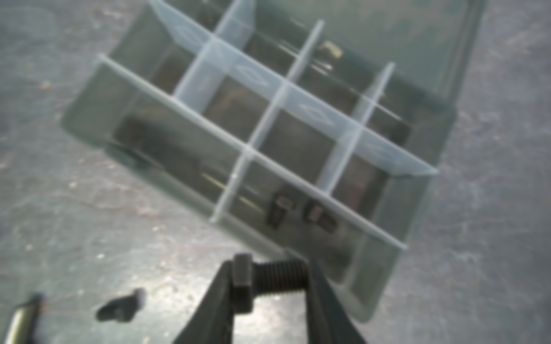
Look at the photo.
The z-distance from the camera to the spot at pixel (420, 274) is 203 mm.
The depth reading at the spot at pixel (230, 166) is 207 mm.
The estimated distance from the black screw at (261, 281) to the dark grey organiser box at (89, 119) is 205 mm.
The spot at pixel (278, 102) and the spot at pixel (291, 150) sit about 59 mm from each other.
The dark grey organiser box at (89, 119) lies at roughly 176 mm from the camera.
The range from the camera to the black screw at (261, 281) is 88 mm.
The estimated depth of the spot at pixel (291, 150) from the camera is 211 mm.
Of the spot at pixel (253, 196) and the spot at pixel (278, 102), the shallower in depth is the spot at pixel (278, 102).
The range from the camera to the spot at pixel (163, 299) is 190 mm.
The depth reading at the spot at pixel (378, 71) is 184 mm.
